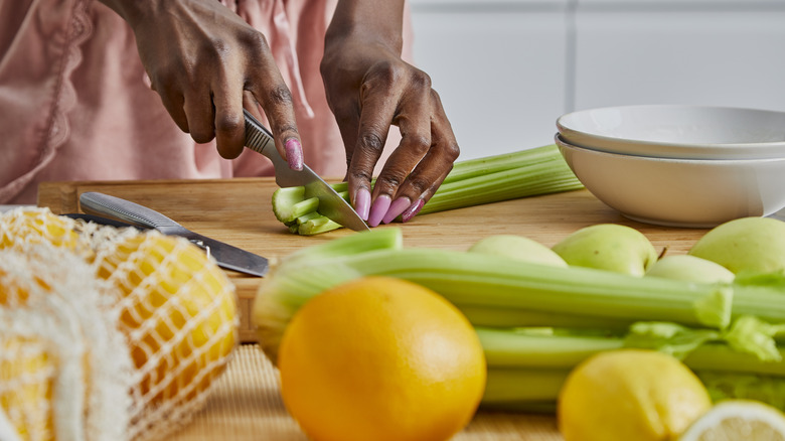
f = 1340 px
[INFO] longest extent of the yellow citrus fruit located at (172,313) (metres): 0.095
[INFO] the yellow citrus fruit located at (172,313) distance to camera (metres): 0.758
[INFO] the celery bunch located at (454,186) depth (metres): 1.271
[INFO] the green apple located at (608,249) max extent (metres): 0.067
